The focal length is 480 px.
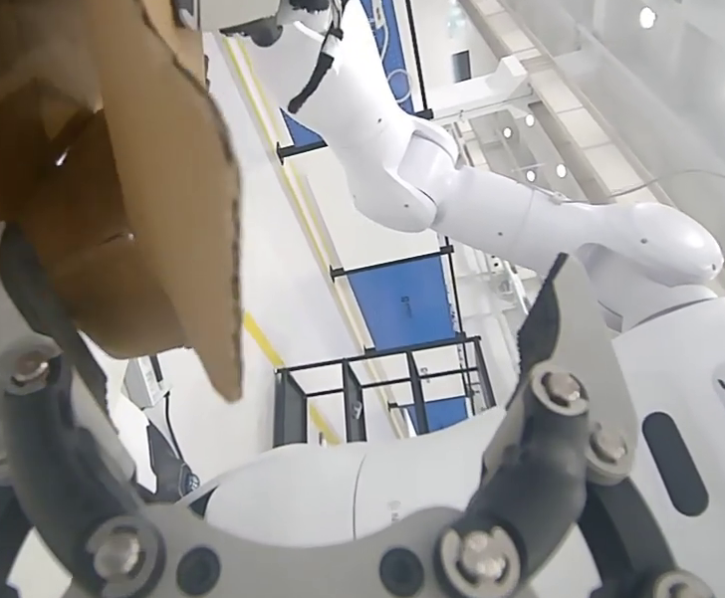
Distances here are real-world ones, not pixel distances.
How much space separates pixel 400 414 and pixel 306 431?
71.34 inches

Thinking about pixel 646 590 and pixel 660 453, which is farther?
pixel 660 453

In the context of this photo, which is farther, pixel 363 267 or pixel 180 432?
pixel 363 267

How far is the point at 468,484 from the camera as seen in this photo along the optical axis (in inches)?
17.54

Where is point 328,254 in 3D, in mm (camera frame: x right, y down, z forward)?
(-305, -397, 4233)

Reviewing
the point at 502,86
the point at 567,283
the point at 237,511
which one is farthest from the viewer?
the point at 502,86

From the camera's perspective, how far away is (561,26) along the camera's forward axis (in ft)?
18.051

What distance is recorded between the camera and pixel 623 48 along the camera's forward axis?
4830 mm

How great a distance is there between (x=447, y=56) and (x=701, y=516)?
260.15 inches

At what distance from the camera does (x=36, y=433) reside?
0.216ft

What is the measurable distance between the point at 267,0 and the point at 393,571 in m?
0.144

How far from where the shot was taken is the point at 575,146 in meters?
5.327

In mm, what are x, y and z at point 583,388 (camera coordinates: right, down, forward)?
(38, 15, 90)

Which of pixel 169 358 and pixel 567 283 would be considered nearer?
pixel 567 283

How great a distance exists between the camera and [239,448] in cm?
207.5

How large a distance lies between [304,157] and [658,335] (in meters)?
3.578

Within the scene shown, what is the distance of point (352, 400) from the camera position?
2.560 m

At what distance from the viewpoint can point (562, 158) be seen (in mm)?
5651

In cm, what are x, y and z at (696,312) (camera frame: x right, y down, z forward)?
(27.4, 1.1, 41.8)

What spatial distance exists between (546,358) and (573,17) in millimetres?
6554

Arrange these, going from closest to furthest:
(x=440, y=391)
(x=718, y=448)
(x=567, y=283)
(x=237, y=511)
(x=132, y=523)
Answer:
(x=132, y=523), (x=567, y=283), (x=718, y=448), (x=237, y=511), (x=440, y=391)

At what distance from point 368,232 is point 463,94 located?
294.8 cm

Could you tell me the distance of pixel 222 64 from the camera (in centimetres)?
264.0
